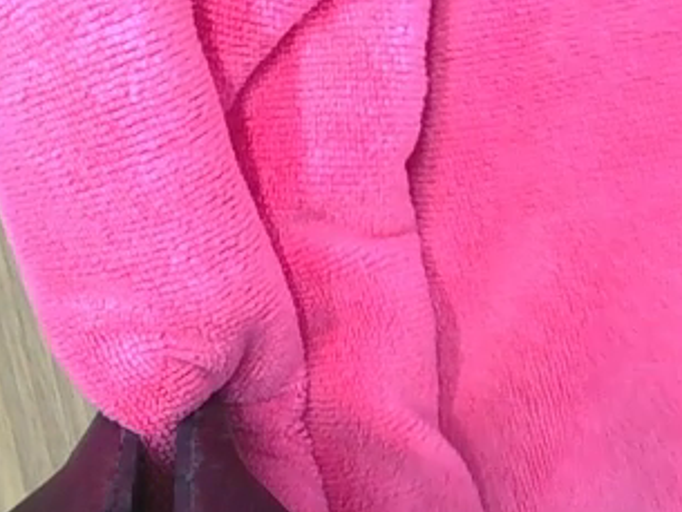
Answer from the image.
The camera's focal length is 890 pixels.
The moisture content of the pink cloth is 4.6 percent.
**What distance is pixel (x=598, y=506) from the camera at in centimetres? Tell me briefly.**
The distance between the lens and pixel (x=598, y=506) is 14.7 centimetres.

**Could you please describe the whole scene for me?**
A bright pink, fuzzy cloth with several folds fills most of the view. At the lower left, two dark gripper fingers meet a bunched part of the fabric. A bit of light wood-grain surface shows along the left edge.

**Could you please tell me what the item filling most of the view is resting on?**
The pink cloth appears to be lying on a light wood-grain surface.

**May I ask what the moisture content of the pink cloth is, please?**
4.6 percent.

**what is distance of the pinkish-red towel at (x=642, y=202) to the camera
(Unit: centimetres) Use a full sentence.**
From the look of it, the pinkish-red towel at (x=642, y=202) is 14.2 centimetres from the camera.

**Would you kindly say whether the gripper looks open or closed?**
The gripper looks nearly closed, with its two dark fingers close together at a pinched fold of fabric.

